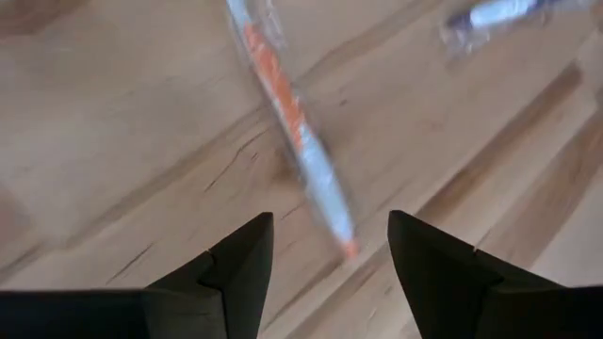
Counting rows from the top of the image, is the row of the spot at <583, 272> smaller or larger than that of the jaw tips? The row number is larger for the spot at <583, 272>.
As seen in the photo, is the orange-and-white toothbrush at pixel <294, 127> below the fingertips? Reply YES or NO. NO.
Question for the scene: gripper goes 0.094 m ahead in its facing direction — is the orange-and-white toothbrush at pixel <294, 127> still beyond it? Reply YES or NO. NO
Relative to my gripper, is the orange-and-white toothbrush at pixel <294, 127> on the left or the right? From what I can see, left.
